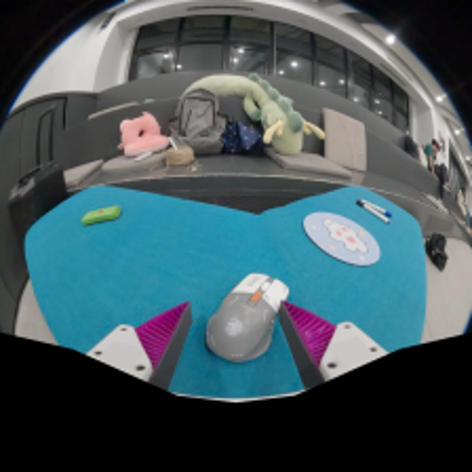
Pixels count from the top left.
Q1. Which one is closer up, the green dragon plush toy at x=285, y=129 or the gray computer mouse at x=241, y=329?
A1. That's the gray computer mouse.

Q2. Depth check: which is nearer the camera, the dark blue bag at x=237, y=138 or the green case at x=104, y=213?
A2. The green case is closest.

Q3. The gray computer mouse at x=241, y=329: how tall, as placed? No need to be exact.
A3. It's 0.03 m tall.

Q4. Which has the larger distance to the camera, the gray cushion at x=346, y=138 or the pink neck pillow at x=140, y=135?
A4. The gray cushion is further away.

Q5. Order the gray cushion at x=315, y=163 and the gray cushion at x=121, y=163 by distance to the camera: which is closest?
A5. The gray cushion at x=121, y=163 is nearer.

